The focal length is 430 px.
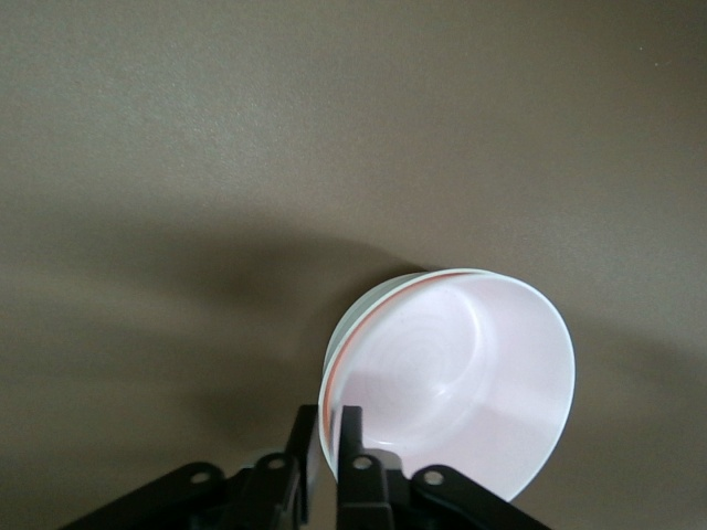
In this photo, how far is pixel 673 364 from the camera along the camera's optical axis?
0.286m

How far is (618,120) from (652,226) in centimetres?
7.0

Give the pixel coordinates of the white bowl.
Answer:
(351,318)

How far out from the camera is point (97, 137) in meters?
0.172

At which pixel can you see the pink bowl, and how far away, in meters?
(464, 364), 0.213 meters

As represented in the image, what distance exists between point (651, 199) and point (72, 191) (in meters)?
0.302

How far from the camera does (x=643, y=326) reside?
0.891ft

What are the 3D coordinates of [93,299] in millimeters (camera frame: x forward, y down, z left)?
(183, 13, 114)

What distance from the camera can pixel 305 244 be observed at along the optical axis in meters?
0.203

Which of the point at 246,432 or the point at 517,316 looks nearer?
the point at 517,316

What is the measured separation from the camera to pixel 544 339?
0.613 ft

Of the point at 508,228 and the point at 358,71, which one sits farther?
the point at 508,228

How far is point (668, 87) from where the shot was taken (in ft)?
0.784

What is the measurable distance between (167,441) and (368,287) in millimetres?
122

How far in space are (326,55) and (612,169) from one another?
17.1 cm

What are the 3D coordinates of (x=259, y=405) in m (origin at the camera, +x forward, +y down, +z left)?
(0.213, 0.068, 0.049)

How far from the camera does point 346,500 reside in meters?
0.096

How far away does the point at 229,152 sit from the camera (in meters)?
0.186

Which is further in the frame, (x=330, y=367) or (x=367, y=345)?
(x=367, y=345)
